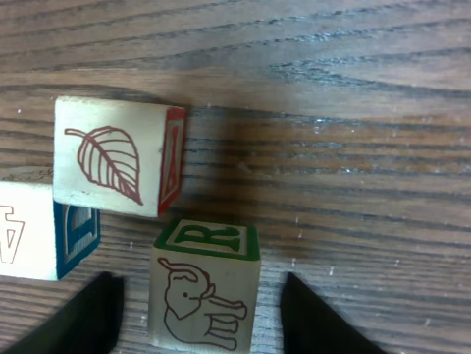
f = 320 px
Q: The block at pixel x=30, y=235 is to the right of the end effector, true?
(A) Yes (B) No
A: B
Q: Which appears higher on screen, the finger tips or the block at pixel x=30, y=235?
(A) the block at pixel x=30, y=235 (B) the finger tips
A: A
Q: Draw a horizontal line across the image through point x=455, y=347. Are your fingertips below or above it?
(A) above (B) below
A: A
